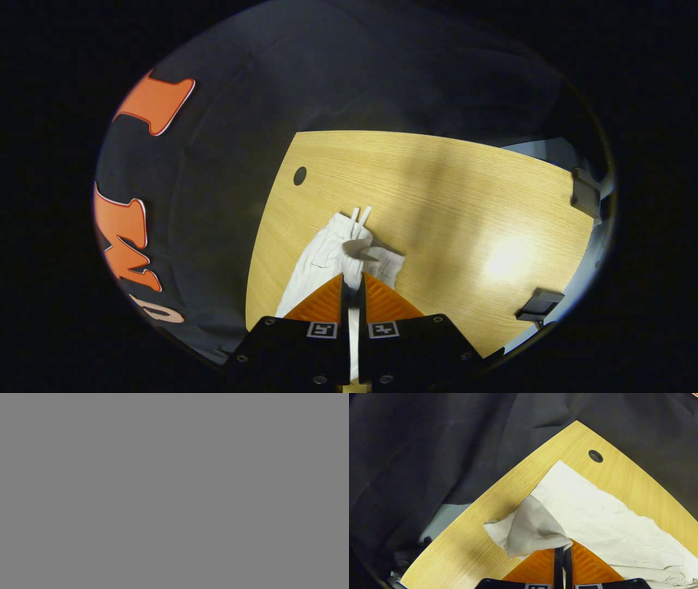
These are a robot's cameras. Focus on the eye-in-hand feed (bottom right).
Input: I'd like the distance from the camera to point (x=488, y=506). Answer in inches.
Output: 10.7 inches.
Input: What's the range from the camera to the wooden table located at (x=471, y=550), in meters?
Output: 0.226 meters.
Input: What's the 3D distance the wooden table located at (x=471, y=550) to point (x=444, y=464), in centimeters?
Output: 37.7 centimeters.
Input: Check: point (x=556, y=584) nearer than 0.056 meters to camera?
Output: Nope.
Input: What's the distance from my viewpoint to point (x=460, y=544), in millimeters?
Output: 226 millimeters.
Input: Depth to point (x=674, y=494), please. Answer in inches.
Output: 16.7 inches.
